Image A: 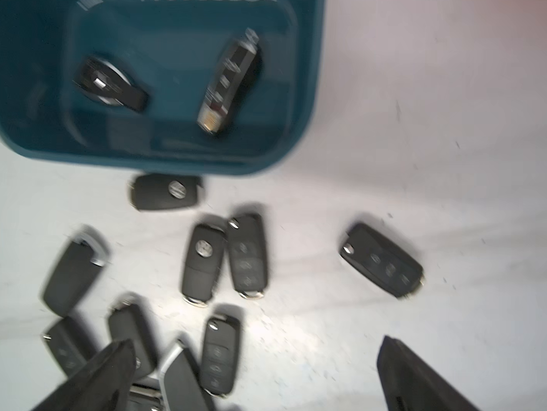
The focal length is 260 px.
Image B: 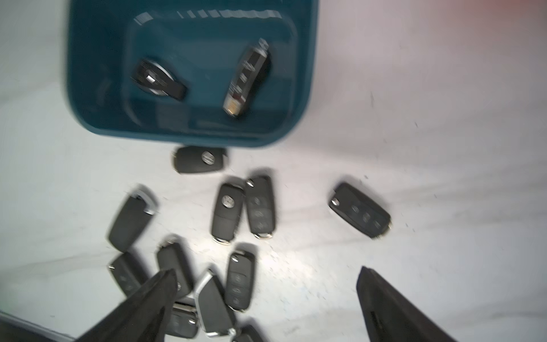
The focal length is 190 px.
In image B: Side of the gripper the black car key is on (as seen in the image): right
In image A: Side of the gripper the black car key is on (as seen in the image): right
